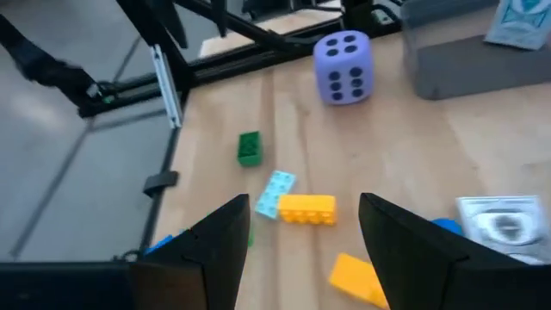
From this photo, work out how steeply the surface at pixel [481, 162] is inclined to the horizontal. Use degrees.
0

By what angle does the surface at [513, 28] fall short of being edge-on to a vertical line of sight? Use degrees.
13

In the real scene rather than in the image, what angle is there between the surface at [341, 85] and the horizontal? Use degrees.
88

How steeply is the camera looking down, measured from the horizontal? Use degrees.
49

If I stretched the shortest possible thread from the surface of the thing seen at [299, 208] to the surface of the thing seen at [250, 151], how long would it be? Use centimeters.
8.6

